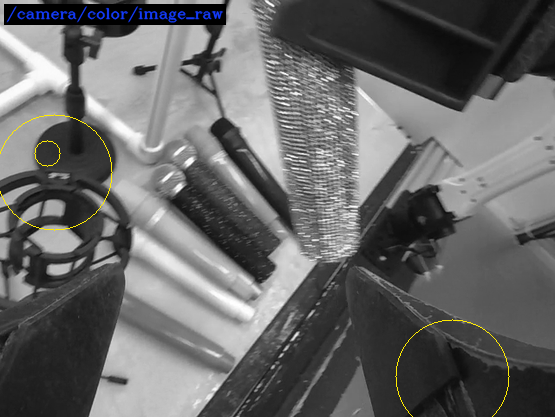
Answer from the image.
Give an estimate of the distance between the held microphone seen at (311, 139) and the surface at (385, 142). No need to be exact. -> 0.72 m
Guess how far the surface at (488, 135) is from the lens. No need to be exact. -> 0.83 m
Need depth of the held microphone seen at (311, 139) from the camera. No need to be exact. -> 0.18 m
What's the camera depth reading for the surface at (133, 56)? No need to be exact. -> 0.65 m
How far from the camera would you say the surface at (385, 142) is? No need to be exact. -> 0.85 m
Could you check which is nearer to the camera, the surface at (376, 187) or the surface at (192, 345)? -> the surface at (192, 345)
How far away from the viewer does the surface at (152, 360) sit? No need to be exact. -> 0.48 m
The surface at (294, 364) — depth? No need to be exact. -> 0.55 m
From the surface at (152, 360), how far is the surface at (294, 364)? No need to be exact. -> 0.20 m
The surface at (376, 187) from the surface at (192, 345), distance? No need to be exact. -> 0.49 m
